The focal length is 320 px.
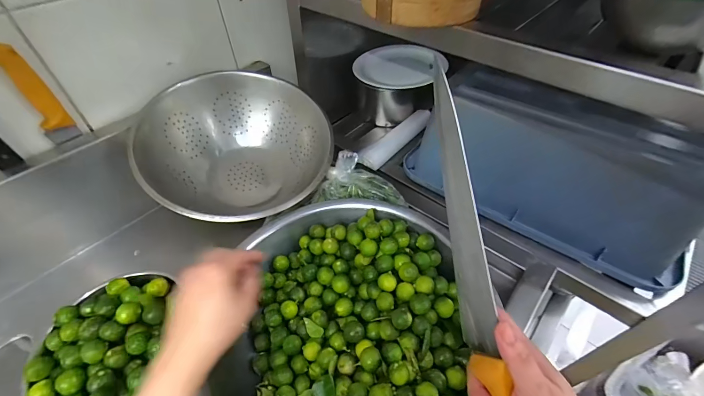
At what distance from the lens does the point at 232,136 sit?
2.228ft

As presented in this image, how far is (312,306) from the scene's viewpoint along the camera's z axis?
445 millimetres

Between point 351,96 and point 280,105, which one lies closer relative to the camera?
point 280,105

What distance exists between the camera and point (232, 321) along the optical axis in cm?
29.1

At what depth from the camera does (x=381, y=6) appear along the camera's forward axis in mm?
432

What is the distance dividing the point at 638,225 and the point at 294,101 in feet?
2.036

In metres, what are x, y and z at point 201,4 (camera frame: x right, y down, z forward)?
(-0.284, -0.366, 0.610)

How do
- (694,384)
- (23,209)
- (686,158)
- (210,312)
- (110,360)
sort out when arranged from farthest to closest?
(694,384) → (23,209) → (686,158) → (110,360) → (210,312)

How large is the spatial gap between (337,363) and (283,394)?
2.75 inches

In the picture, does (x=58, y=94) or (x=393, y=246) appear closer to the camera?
(x=393, y=246)

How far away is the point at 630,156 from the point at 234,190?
0.657 m

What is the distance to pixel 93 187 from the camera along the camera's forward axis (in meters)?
0.643

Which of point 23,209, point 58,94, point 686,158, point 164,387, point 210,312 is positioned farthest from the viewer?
point 23,209

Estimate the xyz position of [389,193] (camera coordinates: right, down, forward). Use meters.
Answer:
(0.067, -0.008, 0.569)

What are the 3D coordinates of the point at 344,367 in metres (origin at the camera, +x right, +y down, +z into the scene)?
(-0.009, 0.205, 0.390)

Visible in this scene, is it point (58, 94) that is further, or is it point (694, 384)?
point (694, 384)

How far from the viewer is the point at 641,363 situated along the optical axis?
0.688 meters

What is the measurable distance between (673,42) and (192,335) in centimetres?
56.0

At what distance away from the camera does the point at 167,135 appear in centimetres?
60.1

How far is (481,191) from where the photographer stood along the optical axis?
1.956 feet

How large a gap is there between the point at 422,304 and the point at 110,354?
0.358 meters

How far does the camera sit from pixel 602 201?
492 mm

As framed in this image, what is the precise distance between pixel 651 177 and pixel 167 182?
756 mm
